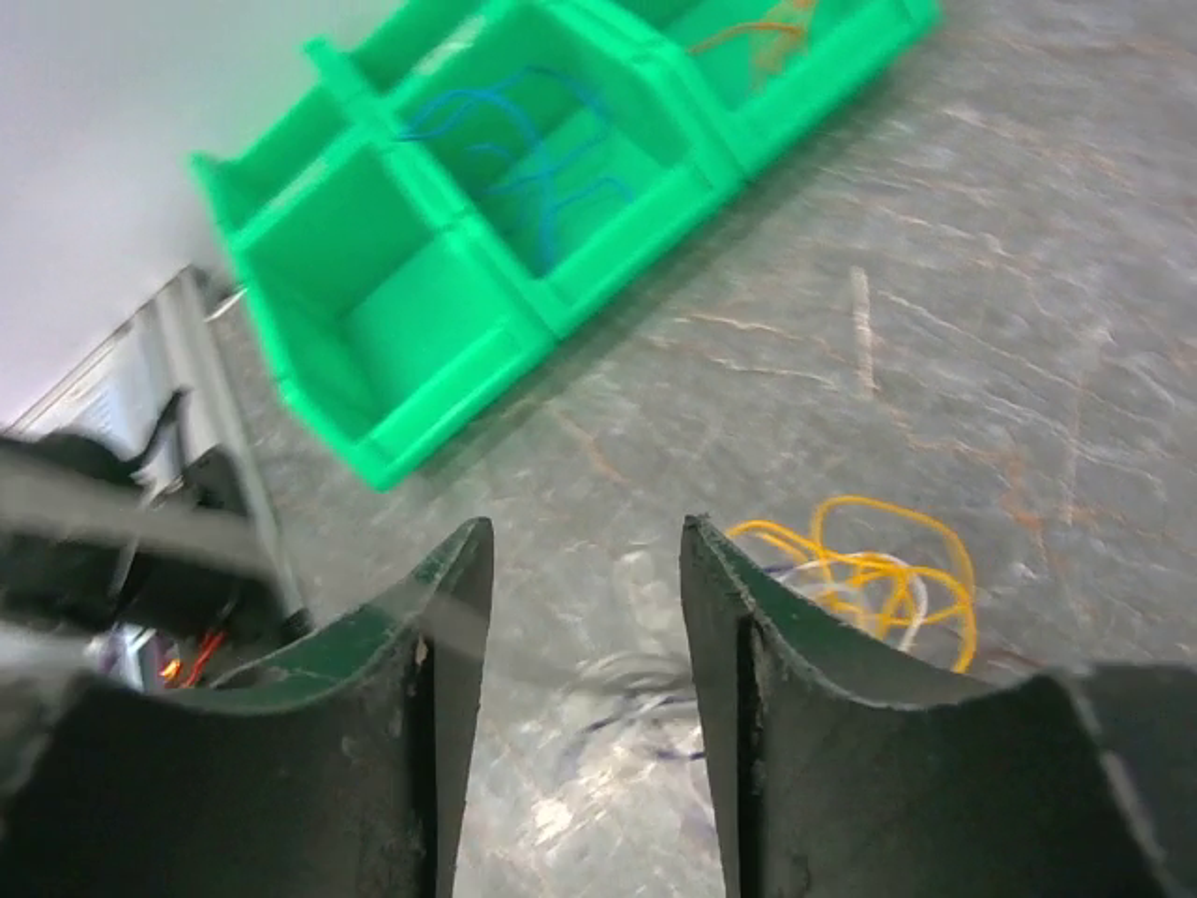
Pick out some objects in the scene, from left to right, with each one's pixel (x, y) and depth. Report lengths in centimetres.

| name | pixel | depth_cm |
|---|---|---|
| green plastic bin | [455, 191] | 36.0 |
| blue rubber band | [625, 713] | 30.5 |

